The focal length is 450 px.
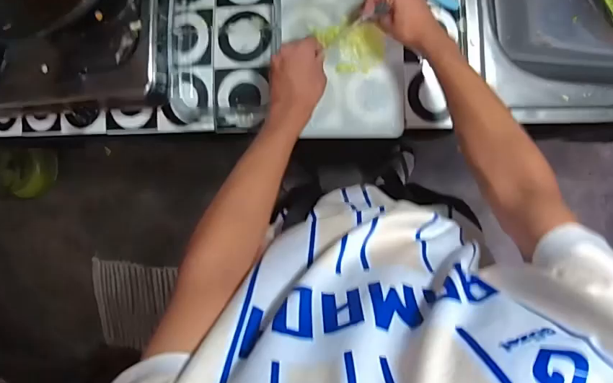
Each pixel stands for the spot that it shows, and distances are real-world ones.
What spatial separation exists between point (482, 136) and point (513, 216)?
9.9cm

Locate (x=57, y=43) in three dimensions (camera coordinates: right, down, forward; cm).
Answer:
(-39.8, -21.8, 59.1)

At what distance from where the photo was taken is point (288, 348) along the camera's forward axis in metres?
0.304

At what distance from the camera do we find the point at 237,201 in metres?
0.459

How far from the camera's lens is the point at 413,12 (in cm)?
54.4

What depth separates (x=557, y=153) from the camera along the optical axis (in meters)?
1.473

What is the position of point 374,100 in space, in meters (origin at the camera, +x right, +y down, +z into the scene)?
(0.105, -0.141, 0.674)

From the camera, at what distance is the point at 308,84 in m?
0.572

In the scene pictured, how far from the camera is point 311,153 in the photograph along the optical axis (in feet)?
5.563

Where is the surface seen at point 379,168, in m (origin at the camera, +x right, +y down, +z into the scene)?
(0.259, -0.079, 1.565)

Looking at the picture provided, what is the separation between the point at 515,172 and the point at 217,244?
0.304 metres

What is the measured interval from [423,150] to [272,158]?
101.8cm

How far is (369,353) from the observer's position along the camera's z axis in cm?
29.1

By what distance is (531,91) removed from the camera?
65.9 centimetres

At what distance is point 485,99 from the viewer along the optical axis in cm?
45.6
